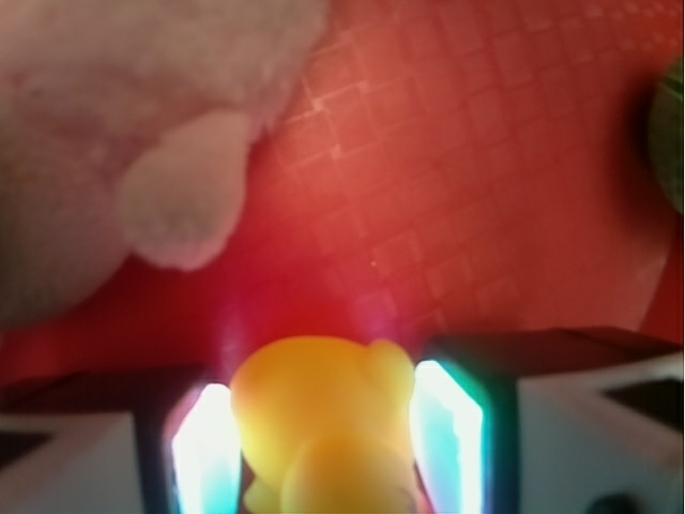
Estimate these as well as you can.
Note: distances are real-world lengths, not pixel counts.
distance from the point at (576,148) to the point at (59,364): 12 centimetres.
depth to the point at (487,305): 8 centimetres.
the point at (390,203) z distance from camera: 7 centimetres.
